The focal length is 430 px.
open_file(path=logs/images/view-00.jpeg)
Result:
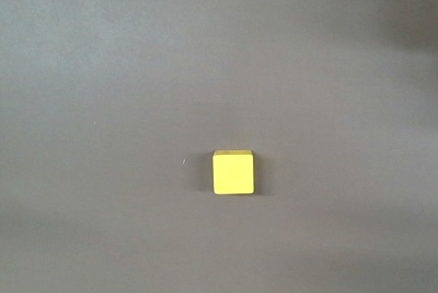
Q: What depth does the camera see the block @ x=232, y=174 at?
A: It's about 0.529m away.
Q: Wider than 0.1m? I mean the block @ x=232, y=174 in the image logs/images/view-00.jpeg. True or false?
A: False.
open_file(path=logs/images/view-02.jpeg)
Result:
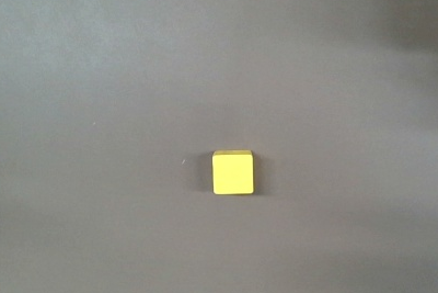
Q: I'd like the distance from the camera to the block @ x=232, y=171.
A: The camera is 0.529m from the block @ x=232, y=171.
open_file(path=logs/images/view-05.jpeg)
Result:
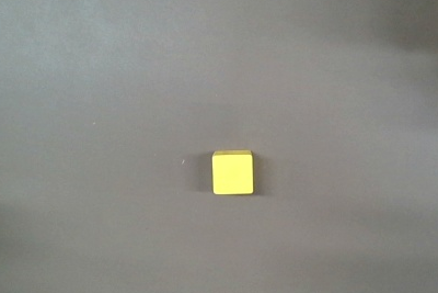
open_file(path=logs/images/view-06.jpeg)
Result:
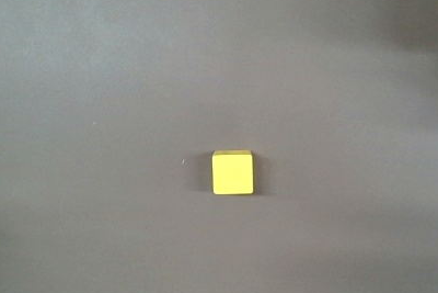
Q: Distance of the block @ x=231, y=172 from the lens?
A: 0.529m, roughly.
